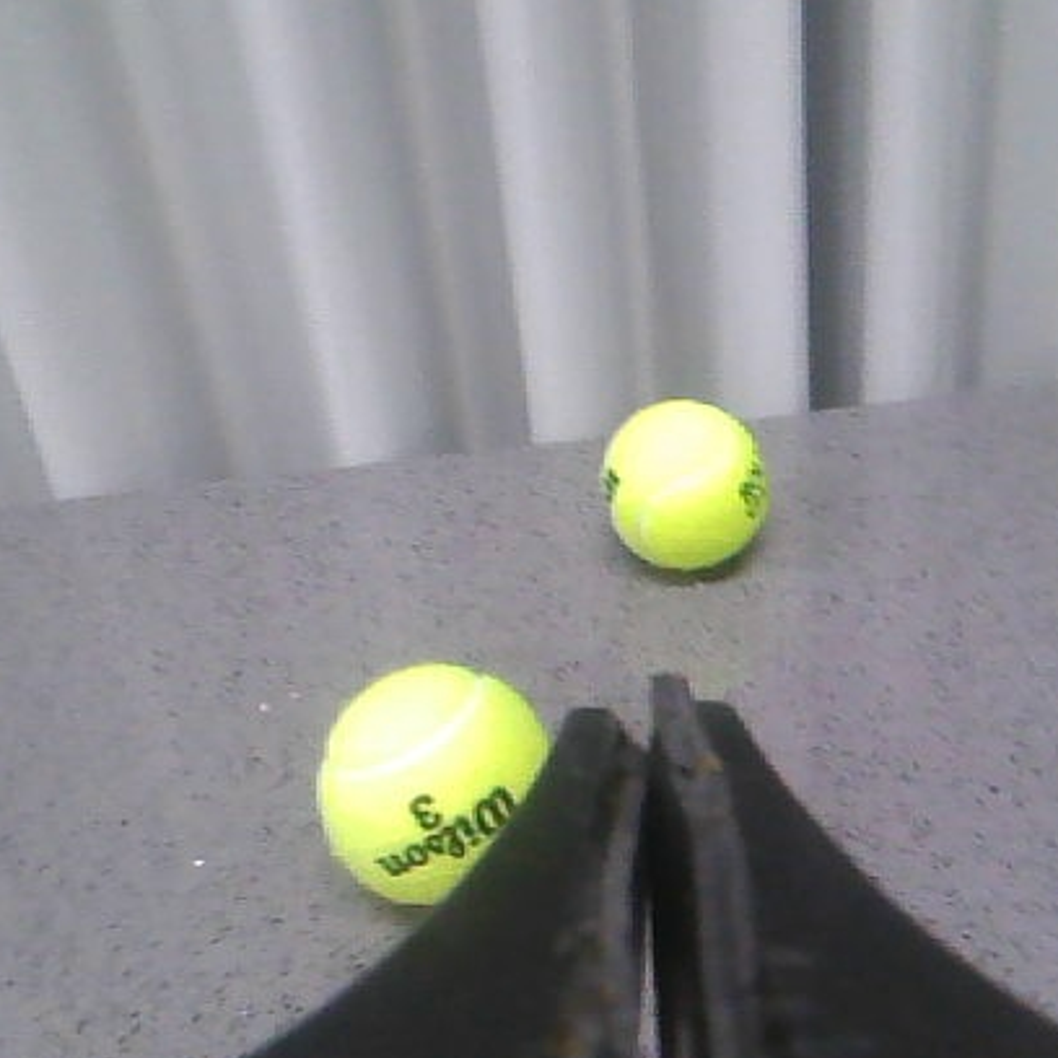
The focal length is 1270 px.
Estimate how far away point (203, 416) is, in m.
0.642
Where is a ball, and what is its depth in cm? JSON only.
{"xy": [436, 750], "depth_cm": 35.5}
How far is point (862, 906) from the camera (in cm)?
8.3
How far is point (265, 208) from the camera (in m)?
0.575
